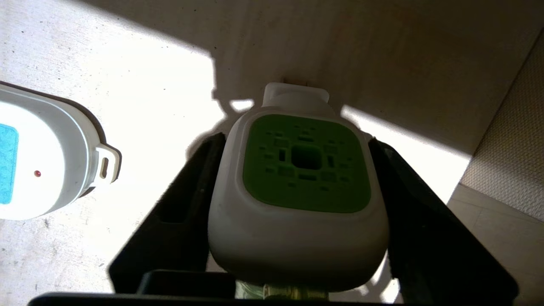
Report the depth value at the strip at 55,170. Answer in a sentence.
Relative to the camera, the strip at 55,170 sits at a depth of 11.2 cm.

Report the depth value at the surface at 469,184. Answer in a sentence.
Relative to the camera, the surface at 469,184 sits at a depth of 14.5 cm.

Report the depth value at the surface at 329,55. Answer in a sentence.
Relative to the camera, the surface at 329,55 sits at a depth of 13.3 cm.

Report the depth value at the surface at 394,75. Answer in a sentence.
Relative to the camera, the surface at 394,75 sits at a depth of 13.7 cm.

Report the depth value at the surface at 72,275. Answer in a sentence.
Relative to the camera, the surface at 72,275 sits at a depth of 15.3 cm.

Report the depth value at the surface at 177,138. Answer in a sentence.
Relative to the camera, the surface at 177,138 sits at a depth of 13.7 cm.

